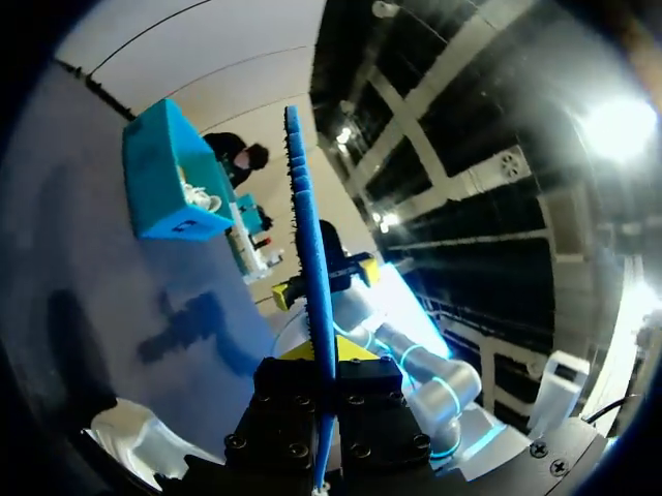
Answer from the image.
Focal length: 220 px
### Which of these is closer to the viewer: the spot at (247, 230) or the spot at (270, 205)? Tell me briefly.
The spot at (247, 230) is the nearer one.

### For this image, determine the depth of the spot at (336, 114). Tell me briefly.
Roughly 5.55 metres.

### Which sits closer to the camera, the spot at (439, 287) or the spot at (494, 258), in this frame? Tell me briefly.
It looks like the spot at (494, 258) is nearer.

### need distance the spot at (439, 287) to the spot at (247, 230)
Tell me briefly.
Around 5.12 metres.

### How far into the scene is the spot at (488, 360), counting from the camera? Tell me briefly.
4.03 metres or so.

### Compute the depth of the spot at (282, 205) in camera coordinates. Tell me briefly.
Its depth is about 2.52 metres.

